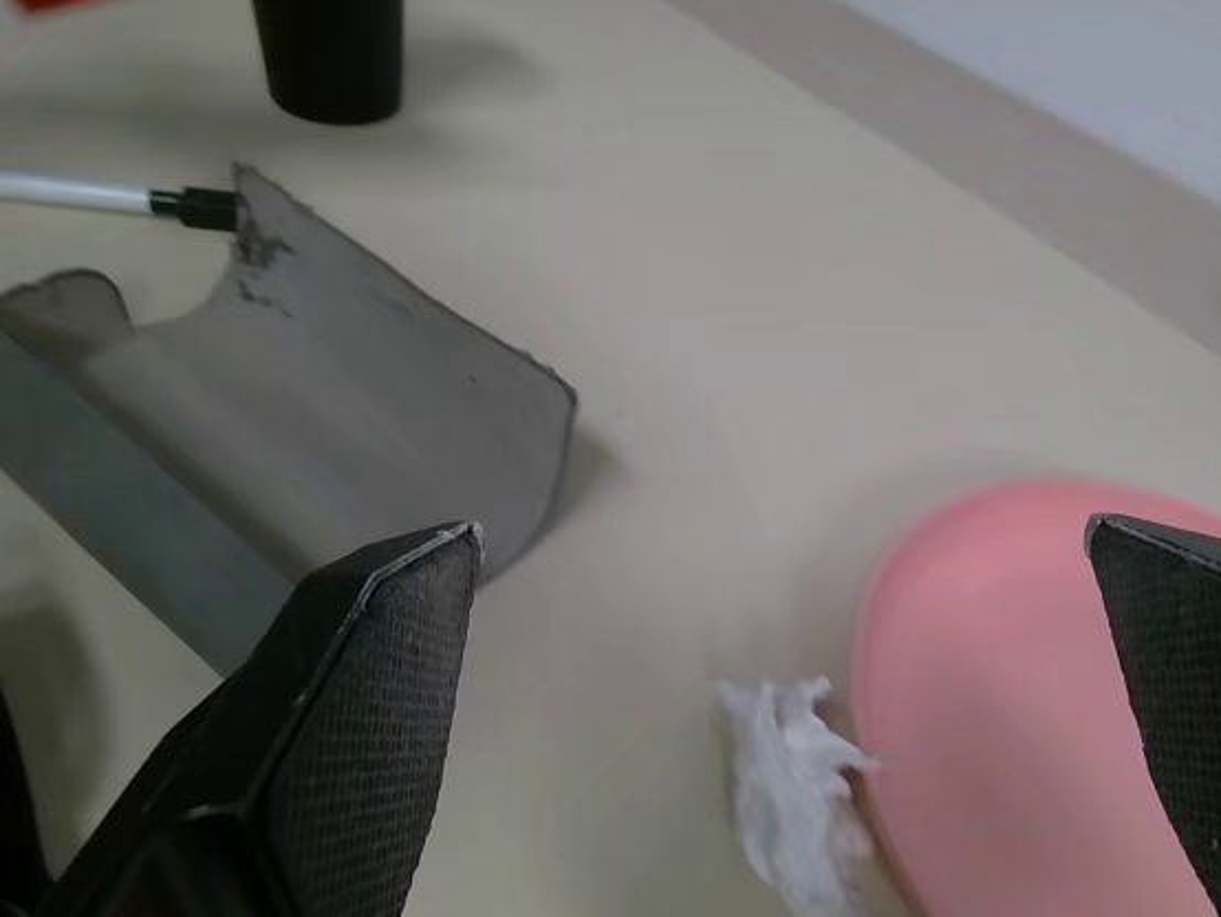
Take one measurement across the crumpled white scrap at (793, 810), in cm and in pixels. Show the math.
Actual span ≈ 2.8 cm
Opposite edges: (734, 818), (850, 803)
Span in the image = √((850 - 734)² + (818 - 803)²) = 117 px
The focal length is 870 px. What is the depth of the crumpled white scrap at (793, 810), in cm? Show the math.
Depth = focal length · actual span / span in the image = 870 · 2.8 / 117 = 20.8 cm
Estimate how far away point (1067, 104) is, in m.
0.559
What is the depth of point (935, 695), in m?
0.241
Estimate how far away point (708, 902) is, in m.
0.196
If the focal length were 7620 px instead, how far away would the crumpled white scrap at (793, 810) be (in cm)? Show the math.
Depth = focal length · actual span / span in the image = 7620 · 2.8 / 117 = 182.4 cm
